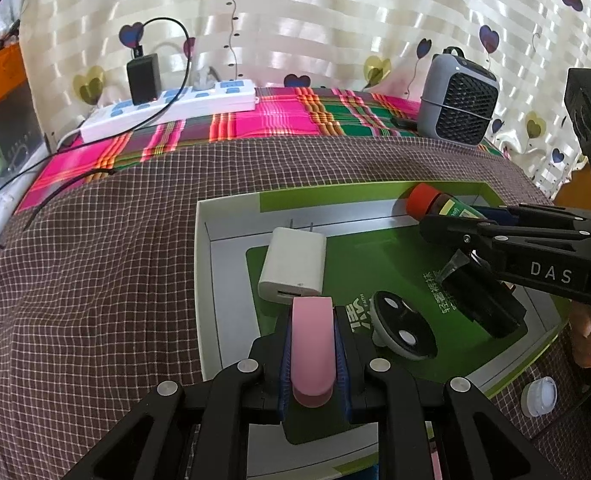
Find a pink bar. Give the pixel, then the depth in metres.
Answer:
[311, 347], 0.100 metres

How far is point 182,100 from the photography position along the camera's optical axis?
0.929 feet

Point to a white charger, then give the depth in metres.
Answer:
[292,268], 0.135 metres

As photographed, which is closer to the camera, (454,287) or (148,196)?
(454,287)

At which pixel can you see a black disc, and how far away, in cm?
(402, 330), 11.1 cm

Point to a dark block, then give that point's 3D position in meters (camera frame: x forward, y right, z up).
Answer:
(481,298), at (0.124, 0.109, -0.034)

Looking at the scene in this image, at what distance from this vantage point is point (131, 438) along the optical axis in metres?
0.043

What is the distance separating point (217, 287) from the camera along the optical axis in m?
0.146

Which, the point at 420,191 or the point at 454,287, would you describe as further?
the point at 420,191

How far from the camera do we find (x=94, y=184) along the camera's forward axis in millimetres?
169

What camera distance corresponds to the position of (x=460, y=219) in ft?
0.440

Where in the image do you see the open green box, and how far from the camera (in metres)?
[234, 221], 0.161 metres

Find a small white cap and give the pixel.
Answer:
[539, 396]

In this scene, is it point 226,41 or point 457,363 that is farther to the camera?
point 226,41

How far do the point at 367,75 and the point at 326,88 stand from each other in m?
0.079

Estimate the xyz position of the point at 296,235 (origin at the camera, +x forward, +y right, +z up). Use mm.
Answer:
(150, 1, 2)

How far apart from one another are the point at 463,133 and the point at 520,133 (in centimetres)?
43.9

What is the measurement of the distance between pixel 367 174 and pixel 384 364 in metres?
0.194

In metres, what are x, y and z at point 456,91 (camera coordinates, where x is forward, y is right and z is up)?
(0.244, 0.196, 0.188)

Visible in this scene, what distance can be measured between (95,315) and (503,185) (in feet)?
1.451

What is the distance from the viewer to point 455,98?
0.815 ft

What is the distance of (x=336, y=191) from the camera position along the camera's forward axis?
0.538ft

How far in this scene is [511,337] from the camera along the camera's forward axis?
5.13 inches
